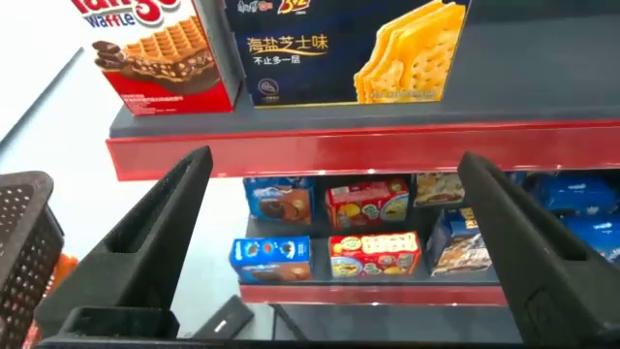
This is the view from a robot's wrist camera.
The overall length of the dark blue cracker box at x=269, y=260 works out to 0.139 meters.
